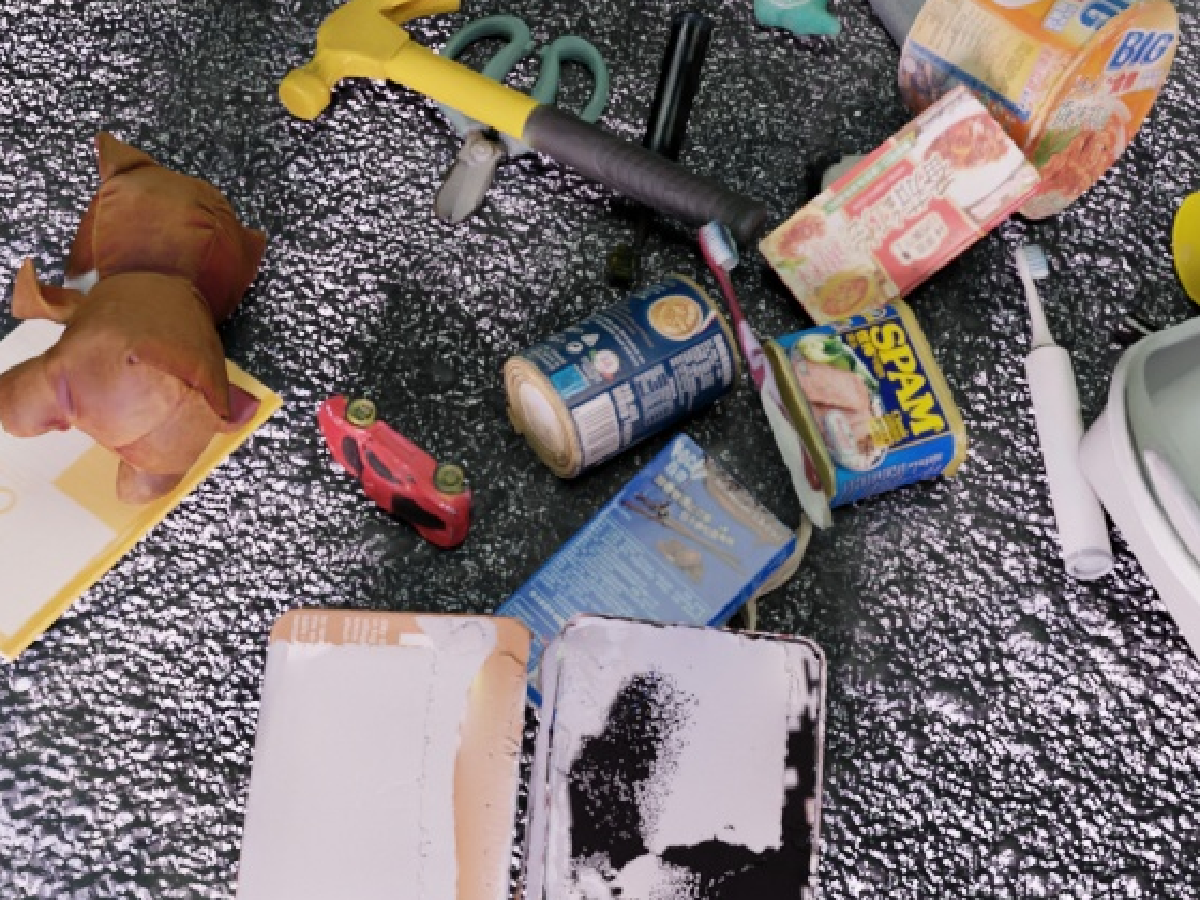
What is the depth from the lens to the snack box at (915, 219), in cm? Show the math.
Edge pixels: (791, 294), (1007, 133)
Actual size parallel to the image plane: about 15.6 cm
Size in pixels = sqrt((1007 - 791)^2 + (294 - 133)^2) = 269 px
Focal length: about 1970 px
Distance = focal length * actual size / size in pixels = 1970 * 15.6 / 269 = 114.2 cm
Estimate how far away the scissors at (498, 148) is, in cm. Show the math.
Edge pixels: (469, 21), (469, 217)
Actual size parallel to the image plane: about 12.0 cm
Size in pixels = 217 - 21 = 196 px
Distance = focal length * actual size / size in pixels = 1970 * 12.0 / 196 = 120.6 cm
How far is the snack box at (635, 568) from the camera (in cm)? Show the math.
Edge pixels: (530, 700), (746, 489)
Actual size parallel to the image plane: about 15.5 cm
Size in pixels = sqrt((746 - 530)^2 + (700 - 489)^2) = 302 px
Distance = focal length * actual size / size in pixels = 1970 * 15.5 / 302 = 101.1 cm
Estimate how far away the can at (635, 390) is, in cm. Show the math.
Edge pixels: (515, 430), (724, 318)
Actual size parallel to the image plane: about 13.0 cm
Size in pixels = sqrt((724 - 515)^2 + (430 - 318)^2) = 237 px
Distance = focal length * actual size / size in pixels = 1970 * 13.0 / 237 = 108.1 cm
